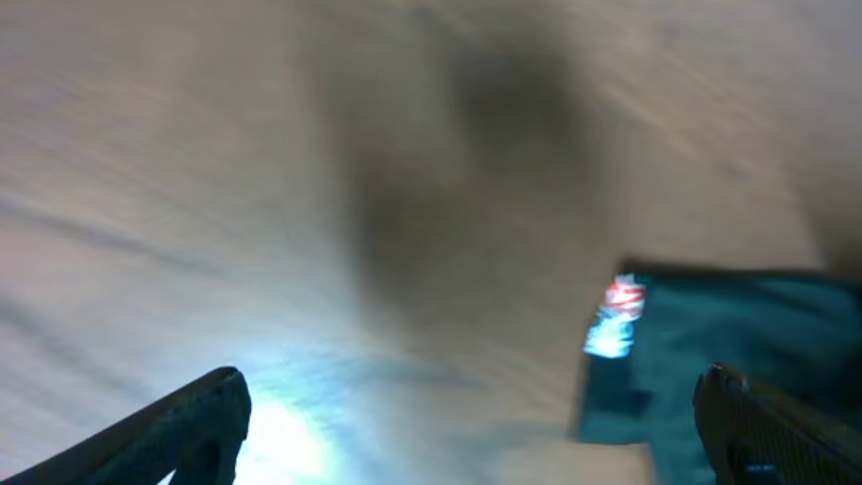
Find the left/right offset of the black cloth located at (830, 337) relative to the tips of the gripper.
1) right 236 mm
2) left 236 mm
1)
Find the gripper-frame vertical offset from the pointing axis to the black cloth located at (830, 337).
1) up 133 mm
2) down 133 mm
2)
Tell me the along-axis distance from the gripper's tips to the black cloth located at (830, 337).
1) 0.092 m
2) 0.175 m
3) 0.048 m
2)
